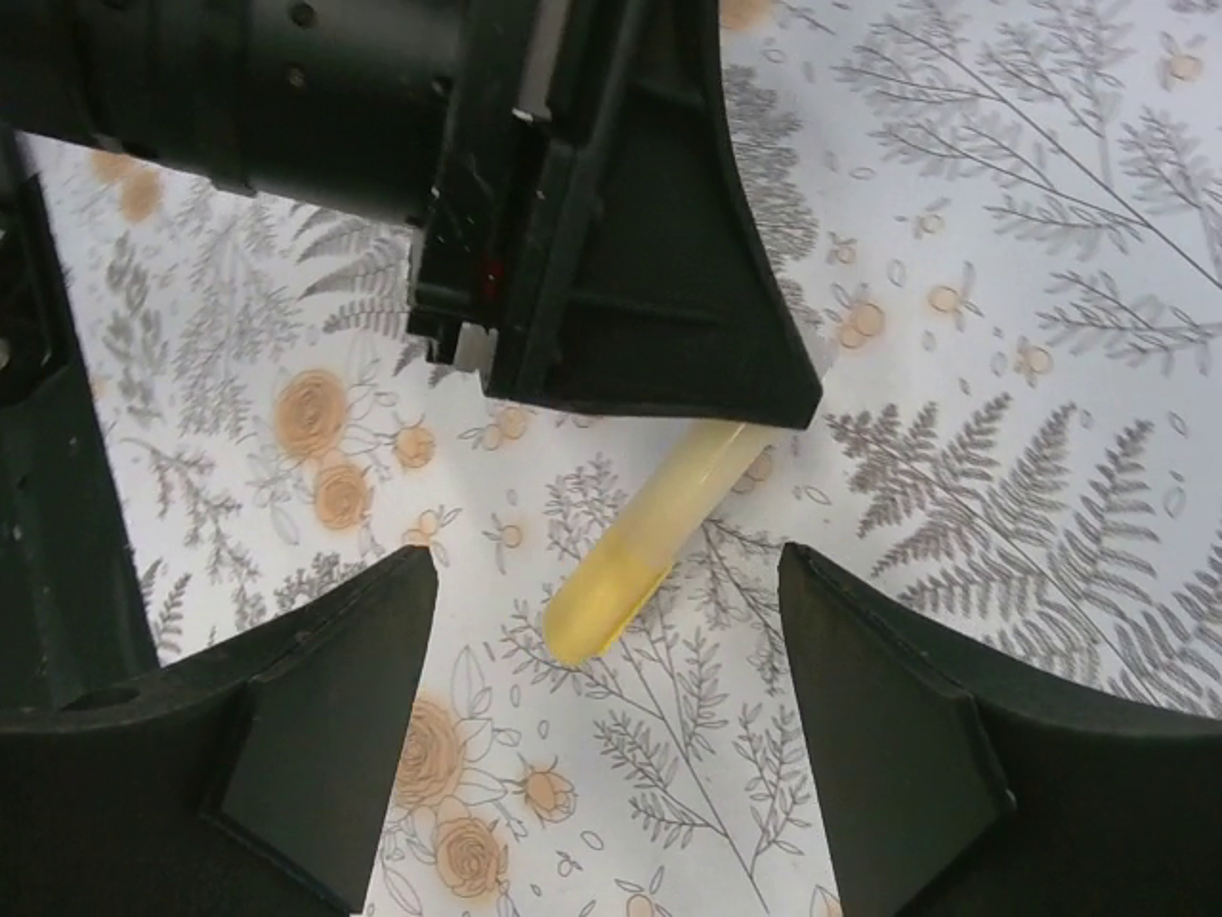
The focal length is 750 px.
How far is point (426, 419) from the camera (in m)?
0.300
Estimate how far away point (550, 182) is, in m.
0.131
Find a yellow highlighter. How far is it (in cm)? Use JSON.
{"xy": [631, 562], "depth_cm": 21.3}
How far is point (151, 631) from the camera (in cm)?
33.3
